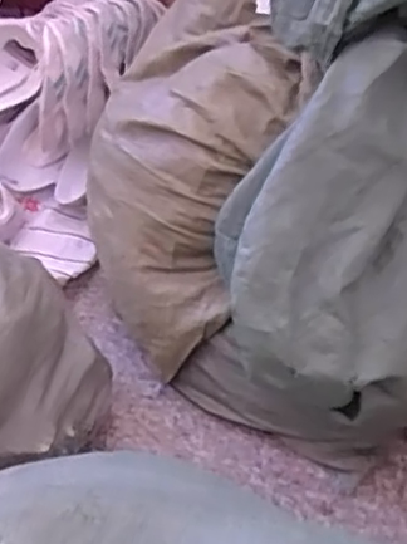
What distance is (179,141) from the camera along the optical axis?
3.631 ft

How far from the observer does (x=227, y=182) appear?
3.578 ft

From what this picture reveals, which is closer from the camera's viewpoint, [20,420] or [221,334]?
[20,420]

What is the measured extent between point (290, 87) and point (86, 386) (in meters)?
0.53

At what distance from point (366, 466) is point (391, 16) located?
656 mm

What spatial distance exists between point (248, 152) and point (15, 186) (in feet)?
2.06

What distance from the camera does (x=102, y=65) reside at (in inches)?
55.93

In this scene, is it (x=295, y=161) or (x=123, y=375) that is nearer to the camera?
(x=295, y=161)

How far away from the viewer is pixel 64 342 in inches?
43.91

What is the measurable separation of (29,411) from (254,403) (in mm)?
350

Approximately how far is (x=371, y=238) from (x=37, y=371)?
47.5 cm

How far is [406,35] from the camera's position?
94.9 cm

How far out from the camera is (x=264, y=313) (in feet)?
3.17

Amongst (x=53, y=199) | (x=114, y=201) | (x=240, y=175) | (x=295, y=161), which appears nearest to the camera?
(x=295, y=161)

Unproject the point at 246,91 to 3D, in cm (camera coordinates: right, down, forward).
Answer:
(6.2, -25.8, 107.2)

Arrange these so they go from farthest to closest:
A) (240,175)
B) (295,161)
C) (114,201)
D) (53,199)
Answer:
(53,199)
(114,201)
(240,175)
(295,161)

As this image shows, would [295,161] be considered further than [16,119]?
No

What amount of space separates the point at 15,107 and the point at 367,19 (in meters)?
0.82

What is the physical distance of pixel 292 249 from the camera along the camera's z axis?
3.151ft

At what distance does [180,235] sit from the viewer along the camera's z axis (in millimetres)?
1171

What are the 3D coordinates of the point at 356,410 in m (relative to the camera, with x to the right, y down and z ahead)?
(0.209, 0.189, 1.038)

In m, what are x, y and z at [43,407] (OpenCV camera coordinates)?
(-0.214, 0.181, 1.046)

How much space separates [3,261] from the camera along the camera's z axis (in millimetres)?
1091
